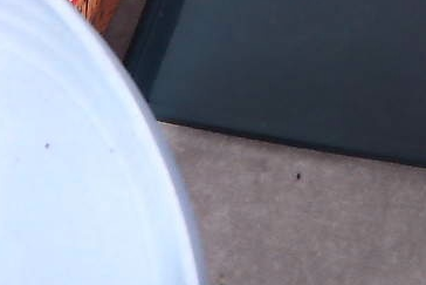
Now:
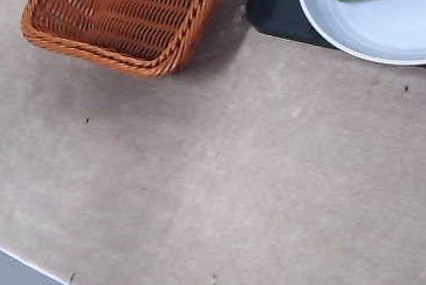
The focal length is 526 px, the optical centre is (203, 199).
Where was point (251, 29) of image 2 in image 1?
hidden
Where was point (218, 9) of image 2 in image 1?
hidden
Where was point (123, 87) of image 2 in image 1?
out of view
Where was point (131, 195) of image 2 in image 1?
out of view
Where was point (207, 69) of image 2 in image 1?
hidden
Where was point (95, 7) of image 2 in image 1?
out of view
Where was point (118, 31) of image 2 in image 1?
out of view
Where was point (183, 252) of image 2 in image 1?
out of view
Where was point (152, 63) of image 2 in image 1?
out of view
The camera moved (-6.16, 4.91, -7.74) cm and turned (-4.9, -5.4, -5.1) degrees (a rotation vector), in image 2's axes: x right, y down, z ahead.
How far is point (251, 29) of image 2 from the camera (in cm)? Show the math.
In image 1: hidden, so can't triangulate
Estimated depth ≈ 48.6 cm
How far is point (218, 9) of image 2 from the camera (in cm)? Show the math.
In image 1: hidden, so can't triangulate
Estimated depth ≈ 50.6 cm
